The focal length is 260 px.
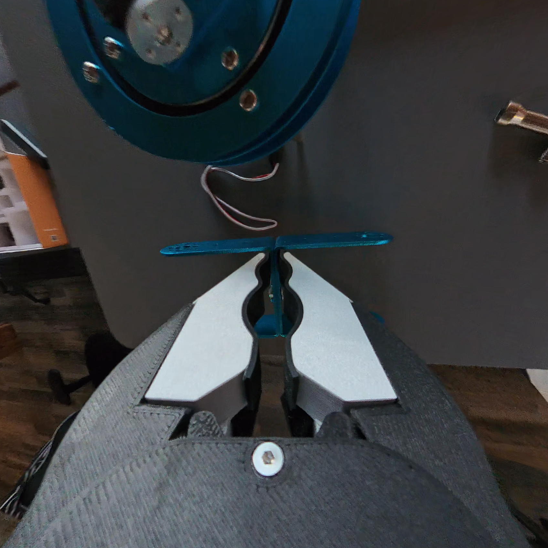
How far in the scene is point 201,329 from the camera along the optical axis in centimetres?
8.5

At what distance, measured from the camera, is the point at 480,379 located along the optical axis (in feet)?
4.063

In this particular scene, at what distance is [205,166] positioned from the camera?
18.6cm

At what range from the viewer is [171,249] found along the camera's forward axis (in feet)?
0.477

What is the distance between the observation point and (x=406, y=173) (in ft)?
0.486

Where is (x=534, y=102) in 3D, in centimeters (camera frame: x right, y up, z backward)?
(12.3, 8.1, -12.3)

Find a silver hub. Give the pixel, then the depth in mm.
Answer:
(159, 29), 78 mm

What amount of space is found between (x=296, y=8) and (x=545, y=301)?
0.607ft

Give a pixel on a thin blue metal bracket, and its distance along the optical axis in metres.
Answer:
(332, 240), 0.135 metres

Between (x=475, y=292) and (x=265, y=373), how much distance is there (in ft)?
5.522

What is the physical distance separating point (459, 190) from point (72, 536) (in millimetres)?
189

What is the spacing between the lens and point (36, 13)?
19.2 centimetres

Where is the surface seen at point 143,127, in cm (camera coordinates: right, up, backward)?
(-5.4, 6.1, -11.0)

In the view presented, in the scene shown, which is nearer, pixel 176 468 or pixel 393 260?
pixel 176 468

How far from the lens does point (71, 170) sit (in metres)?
0.225

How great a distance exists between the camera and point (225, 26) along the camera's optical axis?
8.8cm

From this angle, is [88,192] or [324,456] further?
[88,192]

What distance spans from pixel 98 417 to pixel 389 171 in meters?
0.168

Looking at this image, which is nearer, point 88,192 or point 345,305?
point 345,305

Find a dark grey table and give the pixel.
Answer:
(436, 269)
